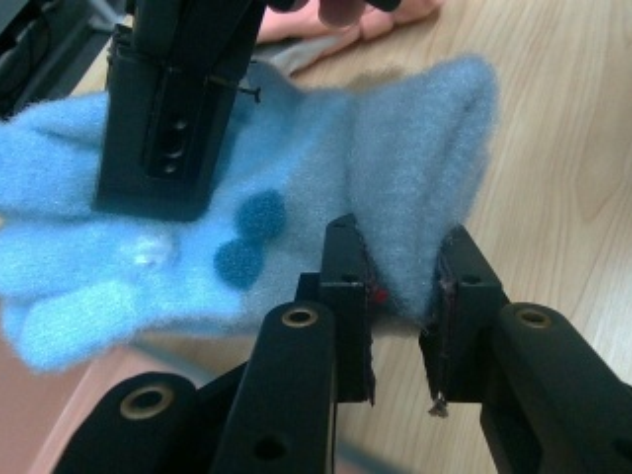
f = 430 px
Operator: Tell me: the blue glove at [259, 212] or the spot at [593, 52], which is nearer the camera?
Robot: The blue glove at [259, 212]
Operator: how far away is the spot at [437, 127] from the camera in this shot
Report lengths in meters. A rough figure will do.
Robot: About 0.08 meters
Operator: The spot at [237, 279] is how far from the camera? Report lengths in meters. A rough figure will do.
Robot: About 0.10 meters
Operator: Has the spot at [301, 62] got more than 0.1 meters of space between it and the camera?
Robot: Yep
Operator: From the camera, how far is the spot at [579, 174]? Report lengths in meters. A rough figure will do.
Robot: About 0.23 meters
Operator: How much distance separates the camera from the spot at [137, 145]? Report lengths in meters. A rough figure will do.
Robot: About 0.11 meters
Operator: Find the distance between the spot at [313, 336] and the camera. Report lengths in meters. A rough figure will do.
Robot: About 0.06 meters
